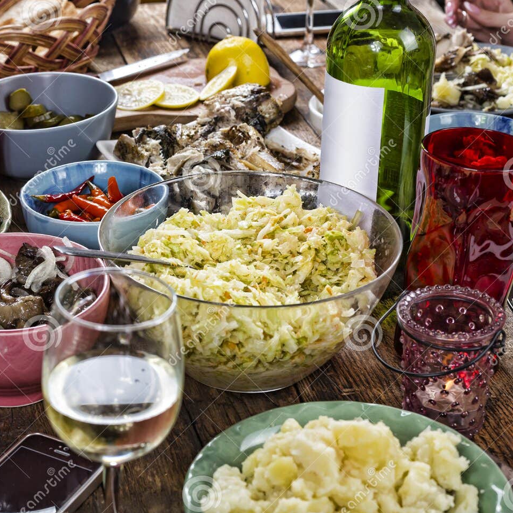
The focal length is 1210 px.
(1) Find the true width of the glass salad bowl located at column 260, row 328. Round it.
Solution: Approximately 0.21m
